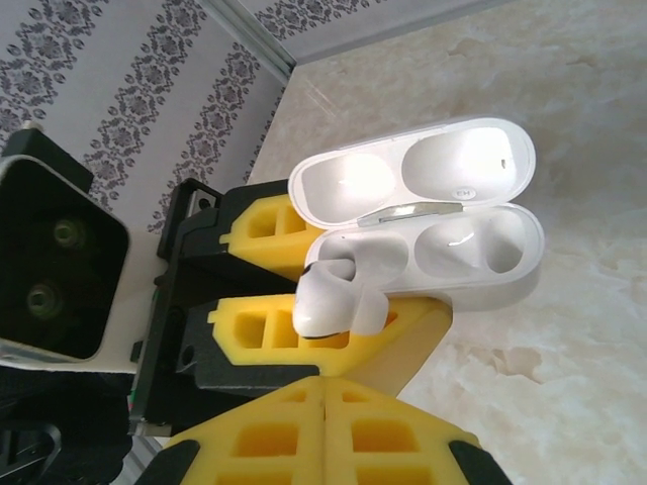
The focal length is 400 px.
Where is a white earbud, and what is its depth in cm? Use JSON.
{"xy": [334, 303], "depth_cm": 8.9}
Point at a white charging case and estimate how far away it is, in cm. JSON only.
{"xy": [409, 204], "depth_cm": 10.0}
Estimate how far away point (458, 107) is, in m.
0.48
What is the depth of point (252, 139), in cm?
81.1
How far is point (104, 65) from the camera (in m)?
0.61
